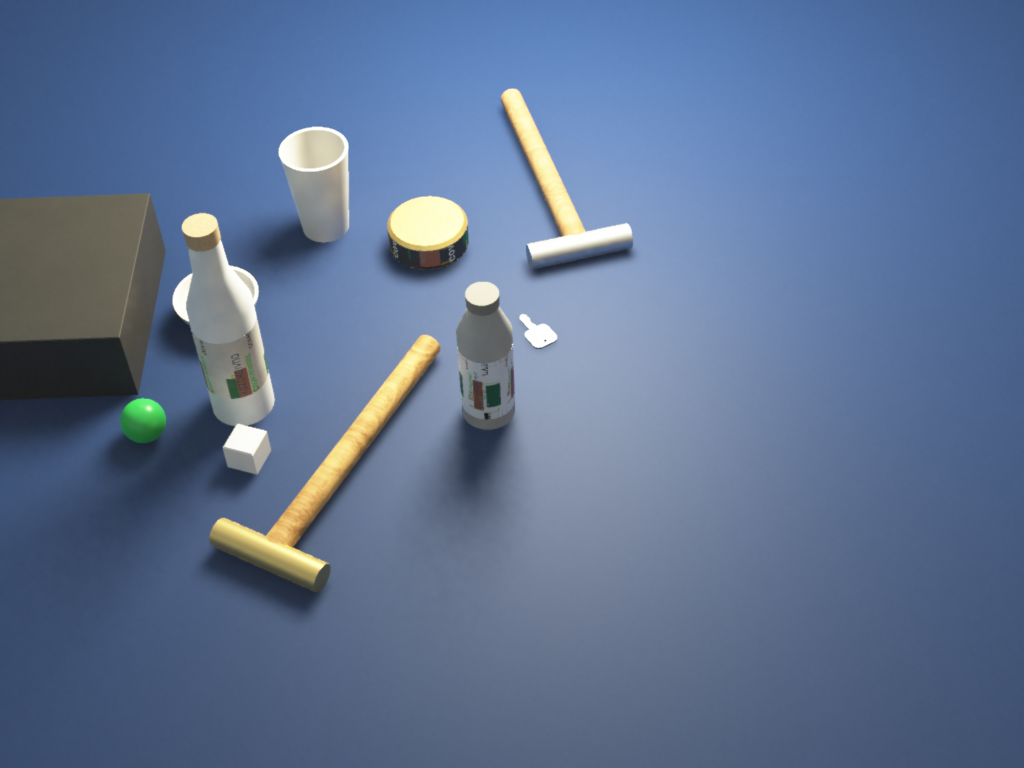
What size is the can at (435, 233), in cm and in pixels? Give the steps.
Real size ~ 8.3 cm
Edges: (388, 233), (467, 233)
Apparent size = 467 - 388 = 79 px
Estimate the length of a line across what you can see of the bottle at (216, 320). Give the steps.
Real size ~ 5.8 cm
Edges: (191, 327), (254, 311)
Apparent size = sqrt((254 - 191)**2 + (327 - 311)**2) = 65 px
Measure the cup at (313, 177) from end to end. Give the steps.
Real size ~ 11.9 cm
Edges: (313, 128), (315, 240)
Apparent size = sqrt((315 - 313)**2 + (240 - 128)**2) = 112 px
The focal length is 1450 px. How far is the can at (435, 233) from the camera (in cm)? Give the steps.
Depth = focal length * real size / apparent size = 1450 * 8.3 / 79 = 152.3 cm
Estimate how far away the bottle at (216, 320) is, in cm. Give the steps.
Depth = focal length * real size / apparent size = 1450 * 5.8 / 65 = 129.4 cm
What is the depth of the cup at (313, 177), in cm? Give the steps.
Depth = focal length * real size / apparent size = 1450 * 11.9 / 112 = 154.1 cm
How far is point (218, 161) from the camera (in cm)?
166.0
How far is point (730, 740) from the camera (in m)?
1.158
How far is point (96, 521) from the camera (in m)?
1.320
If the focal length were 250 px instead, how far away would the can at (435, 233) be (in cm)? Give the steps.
Depth = focal length * real size / apparent size = 250 * 8.3 / 79 = 26.3 cm
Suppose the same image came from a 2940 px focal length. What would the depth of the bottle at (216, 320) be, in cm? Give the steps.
Depth = focal length * real size / apparent size = 2940 * 5.8 / 65 = 262.3 cm
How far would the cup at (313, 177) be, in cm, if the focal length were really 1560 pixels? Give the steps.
Depth = focal length * real size / apparent size = 1560 * 11.9 / 112 = 165.8 cm
